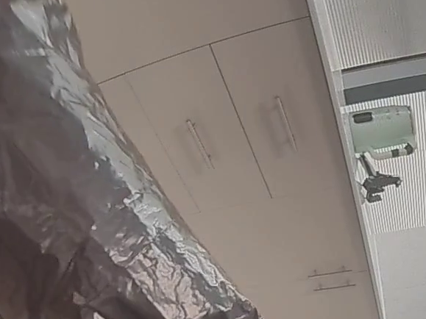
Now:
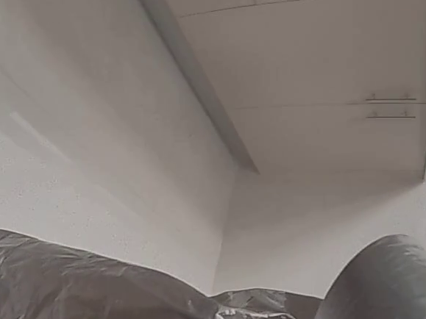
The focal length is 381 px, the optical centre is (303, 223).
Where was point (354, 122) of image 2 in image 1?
[305, 294]
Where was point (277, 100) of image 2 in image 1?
[235, 283]
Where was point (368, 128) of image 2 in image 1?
[320, 298]
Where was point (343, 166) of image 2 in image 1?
out of view
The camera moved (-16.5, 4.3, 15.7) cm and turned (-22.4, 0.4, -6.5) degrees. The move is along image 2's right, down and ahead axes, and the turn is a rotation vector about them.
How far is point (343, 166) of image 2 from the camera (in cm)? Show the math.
Match in image 1: out of view, so can't triangulate
Estimated depth ≈ 144.5 cm
